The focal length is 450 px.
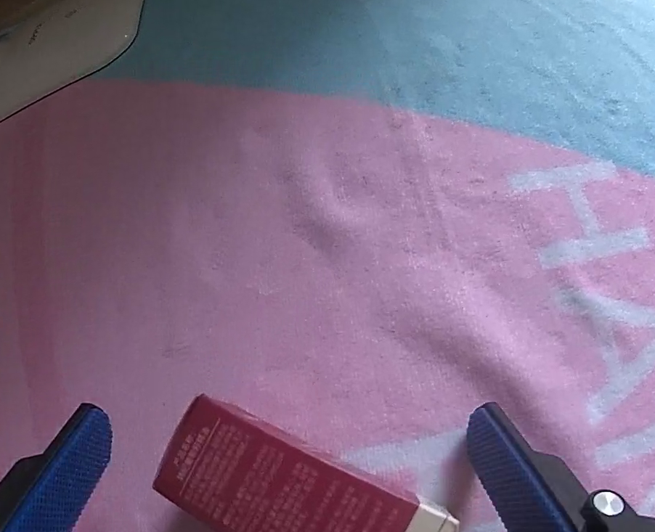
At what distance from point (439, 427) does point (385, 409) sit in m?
0.016

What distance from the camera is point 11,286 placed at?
6.29 inches

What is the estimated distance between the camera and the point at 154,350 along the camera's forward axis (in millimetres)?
137

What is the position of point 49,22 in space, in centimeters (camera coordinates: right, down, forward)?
(-18.8, -17.5, 23.5)

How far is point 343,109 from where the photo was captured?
165mm

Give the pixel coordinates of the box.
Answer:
(309, 517)

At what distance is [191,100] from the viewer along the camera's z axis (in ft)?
0.598

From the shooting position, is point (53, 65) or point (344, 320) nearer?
point (344, 320)

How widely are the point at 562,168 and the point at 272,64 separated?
0.126 metres

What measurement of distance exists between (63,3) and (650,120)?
1.203 ft

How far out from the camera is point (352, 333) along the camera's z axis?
5.12 inches

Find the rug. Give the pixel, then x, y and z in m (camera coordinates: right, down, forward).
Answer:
(360, 202), at (0.011, -0.021, 0.147)

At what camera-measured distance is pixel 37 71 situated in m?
0.217

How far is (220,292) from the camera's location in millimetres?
142

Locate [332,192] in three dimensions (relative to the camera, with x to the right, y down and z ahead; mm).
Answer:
(2, -25, 150)

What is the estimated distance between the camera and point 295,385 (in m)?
0.126

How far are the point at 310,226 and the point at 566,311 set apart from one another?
8.6 cm

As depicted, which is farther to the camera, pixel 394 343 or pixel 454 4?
pixel 454 4
